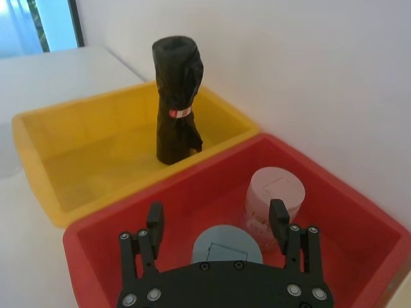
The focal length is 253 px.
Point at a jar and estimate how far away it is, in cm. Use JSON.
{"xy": [226, 246], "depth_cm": 17.5}
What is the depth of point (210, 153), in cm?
26.9
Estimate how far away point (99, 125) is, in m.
0.35
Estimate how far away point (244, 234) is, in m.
0.18
